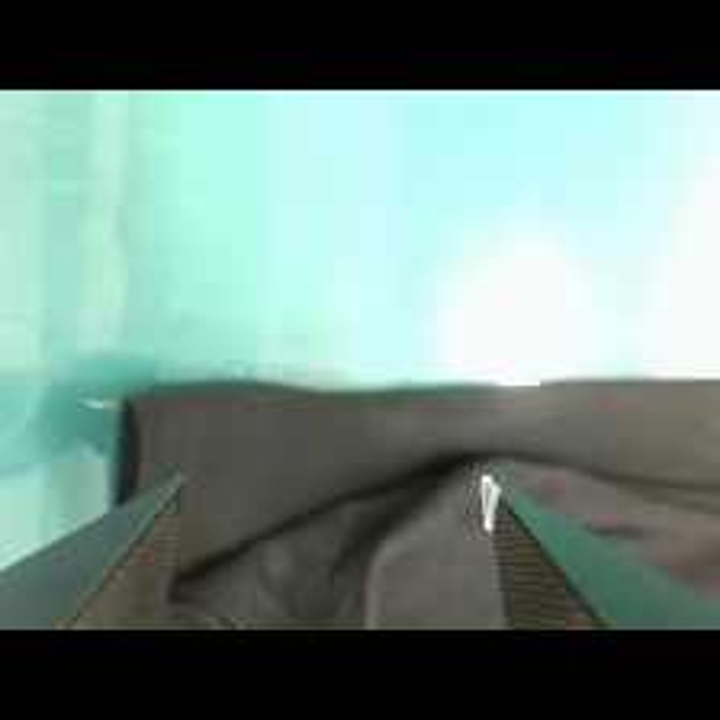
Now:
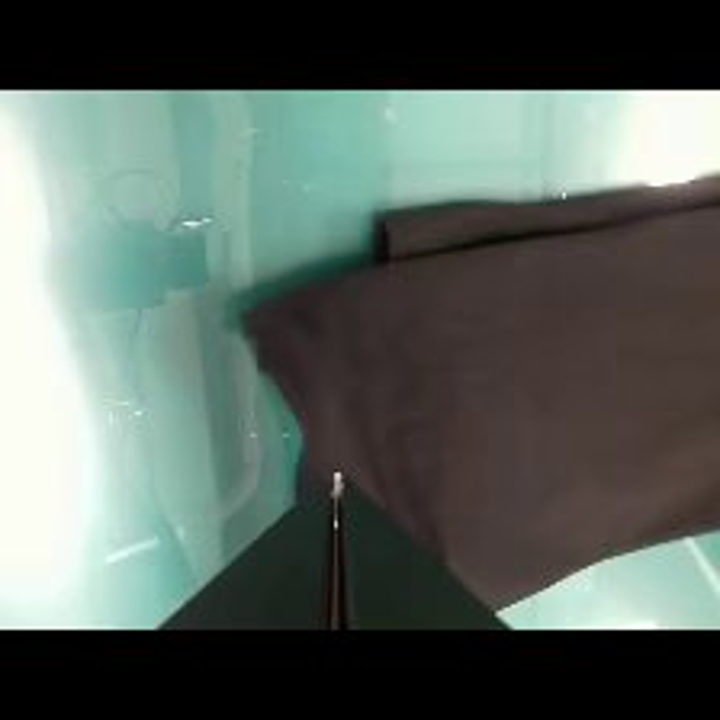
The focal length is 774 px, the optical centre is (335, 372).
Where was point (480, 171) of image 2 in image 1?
[415, 356]
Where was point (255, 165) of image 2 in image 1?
[168, 326]
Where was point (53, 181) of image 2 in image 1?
out of view
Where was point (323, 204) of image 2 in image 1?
[242, 377]
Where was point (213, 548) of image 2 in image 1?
out of view
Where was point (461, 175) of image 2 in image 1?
[395, 358]
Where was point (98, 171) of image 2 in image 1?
out of view
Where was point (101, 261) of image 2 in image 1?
out of view
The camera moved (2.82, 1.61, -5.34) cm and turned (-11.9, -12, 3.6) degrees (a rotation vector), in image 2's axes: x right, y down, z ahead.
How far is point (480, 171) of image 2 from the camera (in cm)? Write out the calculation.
Match in image 1: (415, 356)
Lens distortion: small
Without the rotation = (415, 356) rotated by (11.9, 12, -3.6) degrees = (584, 176)
Parallax in x = 584 - 480 = 104 px
Pixels from centre = 584 - 335 = 249 px
Depth = (focal length × move right - pixels from centre × move ahead) / parallax = (774 × 2.82 - 249 × (-5.34)) / 104 = (2182.68 - (-1329.66)) / 104 = 3512.34 / 104 = 33.8 cm
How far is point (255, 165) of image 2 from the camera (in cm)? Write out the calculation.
Match in image 1: (168, 326)
Lens distortion: small
Without the rotation = (168, 326) rotated by (11.9, 12, -3.6) degrees = (323, 169)
Parallax in x = 323 - 255 = 68 px
Pixels from centre = 323 - 335 = -12 px
Depth = (focal length × move right - pixels from centre × move ahead) / parallax = (774 × 2.82 - (-12) × (-5.34)) / 68 = (2182.68 - 64.08) / 68 = 2118.6 / 68 = 31.2 cm
